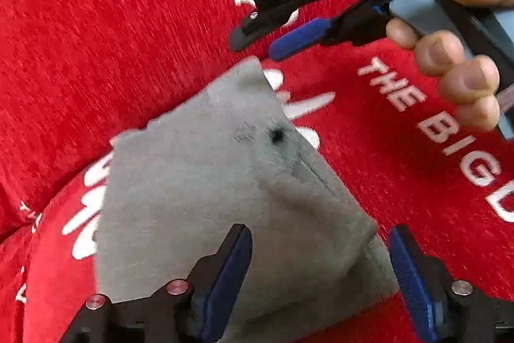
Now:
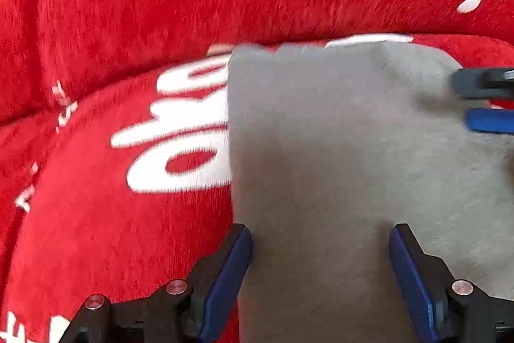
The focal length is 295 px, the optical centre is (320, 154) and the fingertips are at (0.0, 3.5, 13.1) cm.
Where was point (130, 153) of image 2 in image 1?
[74, 236]
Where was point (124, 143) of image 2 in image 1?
[70, 230]
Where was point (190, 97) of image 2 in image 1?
[105, 182]
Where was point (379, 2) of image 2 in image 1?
[207, 53]
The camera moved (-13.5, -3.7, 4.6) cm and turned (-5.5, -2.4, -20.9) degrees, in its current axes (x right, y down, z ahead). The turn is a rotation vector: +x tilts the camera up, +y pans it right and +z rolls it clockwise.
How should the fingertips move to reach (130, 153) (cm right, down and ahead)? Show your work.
Same point in image 1: (74, 236)
Lens distortion: too large to triangulate
Depth ≈ 23.1 cm
Right of the camera ≈ -17.5 cm
Down from the camera ≈ -0.1 cm
From the fingertips = (right, down, depth) - fingertips = (-17.5, -0.1, 23.1) - (0.0, 3.5, 13.1) = (-17.5, -3.6, 10.0) cm
Would the fingertips close on that exact spot? no
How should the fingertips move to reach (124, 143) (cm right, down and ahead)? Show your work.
Same point in image 1: (70, 230)
Lens distortion: too large to triangulate
Depth ≈ 24.1 cm
Right of the camera ≈ -19.1 cm
Down from the camera ≈ -1.1 cm
From the fingertips = (right, down, depth) - fingertips = (-19.1, -1.1, 24.1) - (0.0, 3.5, 13.1) = (-19.1, -4.6, 11.0) cm
Would the fingertips close on that exact spot? no
